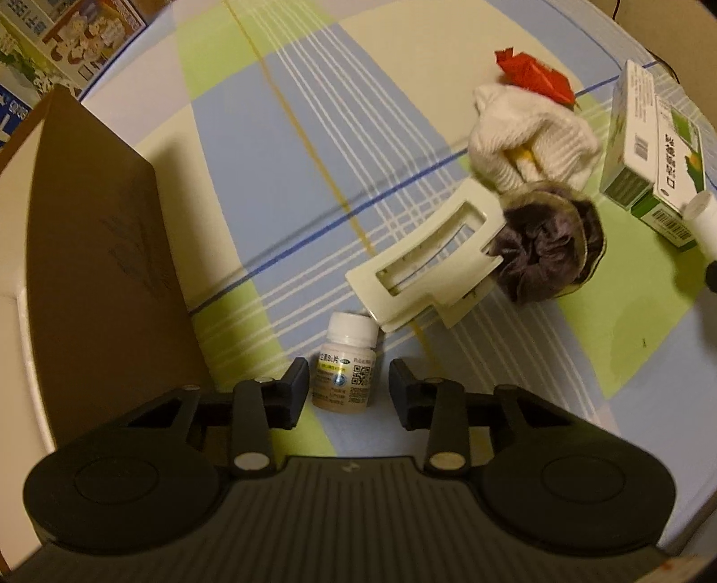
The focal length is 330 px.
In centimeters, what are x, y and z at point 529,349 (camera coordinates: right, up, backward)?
(9.4, -3.4, -15.6)

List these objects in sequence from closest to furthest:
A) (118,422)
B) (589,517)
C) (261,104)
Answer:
(589,517) → (118,422) → (261,104)

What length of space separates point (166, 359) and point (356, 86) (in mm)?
209

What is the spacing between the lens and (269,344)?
0.587ft

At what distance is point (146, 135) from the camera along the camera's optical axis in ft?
0.758

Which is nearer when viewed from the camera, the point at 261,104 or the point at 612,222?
the point at 612,222

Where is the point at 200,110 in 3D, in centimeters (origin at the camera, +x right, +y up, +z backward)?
(-12.2, 14.1, -22.5)

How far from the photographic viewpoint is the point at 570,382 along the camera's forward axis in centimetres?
14.7

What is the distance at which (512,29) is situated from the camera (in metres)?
0.199

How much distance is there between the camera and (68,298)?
0.093 metres

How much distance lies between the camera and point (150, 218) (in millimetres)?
189

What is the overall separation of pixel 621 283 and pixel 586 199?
7.3 centimetres

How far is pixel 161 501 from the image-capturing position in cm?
4.3

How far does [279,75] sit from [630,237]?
0.904ft

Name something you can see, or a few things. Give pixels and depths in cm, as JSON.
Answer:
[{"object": "dark scrunchie", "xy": [544, 249], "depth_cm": 12.6}, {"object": "white sock", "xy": [528, 135], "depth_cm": 13.1}, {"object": "brown cardboard box", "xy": [94, 251], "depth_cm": 12.0}, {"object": "small white pill bottle", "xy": [345, 363], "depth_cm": 14.6}, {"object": "red snack packet", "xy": [533, 74], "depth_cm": 16.0}]

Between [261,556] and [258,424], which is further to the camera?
[258,424]

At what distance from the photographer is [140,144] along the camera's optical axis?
0.230 metres

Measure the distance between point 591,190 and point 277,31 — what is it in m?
0.286
